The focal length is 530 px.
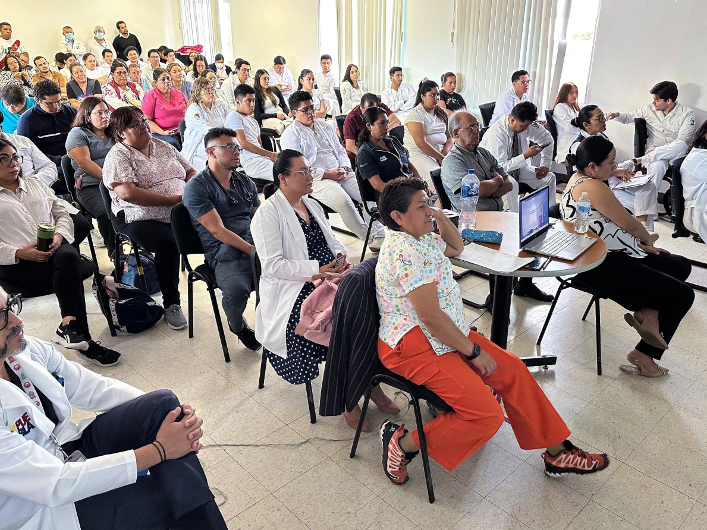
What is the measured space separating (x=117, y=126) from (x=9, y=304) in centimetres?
206

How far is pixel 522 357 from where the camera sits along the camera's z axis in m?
2.77

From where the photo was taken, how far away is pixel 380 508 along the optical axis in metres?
1.89

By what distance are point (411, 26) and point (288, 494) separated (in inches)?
322

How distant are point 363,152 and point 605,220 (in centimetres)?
182

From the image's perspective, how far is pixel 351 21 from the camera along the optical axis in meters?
9.63

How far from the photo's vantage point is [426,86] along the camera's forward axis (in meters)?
5.06

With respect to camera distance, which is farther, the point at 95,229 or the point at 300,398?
the point at 95,229

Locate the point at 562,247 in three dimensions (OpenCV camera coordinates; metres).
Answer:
(0.95, -0.08, 2.40)

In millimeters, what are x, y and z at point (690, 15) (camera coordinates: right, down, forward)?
(3400, -2515, 5322)

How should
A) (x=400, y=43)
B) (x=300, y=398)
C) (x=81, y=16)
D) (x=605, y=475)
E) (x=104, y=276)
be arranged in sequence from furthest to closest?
(x=81, y=16) > (x=400, y=43) > (x=104, y=276) > (x=300, y=398) > (x=605, y=475)

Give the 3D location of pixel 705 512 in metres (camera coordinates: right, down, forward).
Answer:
(1.24, 0.87, 1.86)

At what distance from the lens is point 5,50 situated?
9707 mm

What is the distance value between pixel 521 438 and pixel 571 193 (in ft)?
4.45

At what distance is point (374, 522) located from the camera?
184 centimetres

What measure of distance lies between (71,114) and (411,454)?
163 inches

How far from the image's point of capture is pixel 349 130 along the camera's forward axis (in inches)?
193

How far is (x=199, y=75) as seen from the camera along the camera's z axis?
366 inches

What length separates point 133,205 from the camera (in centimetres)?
317

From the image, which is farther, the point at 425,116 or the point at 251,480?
the point at 425,116

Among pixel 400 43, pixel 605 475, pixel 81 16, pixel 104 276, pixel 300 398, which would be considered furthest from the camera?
pixel 81 16

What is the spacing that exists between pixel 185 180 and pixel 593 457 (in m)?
2.78
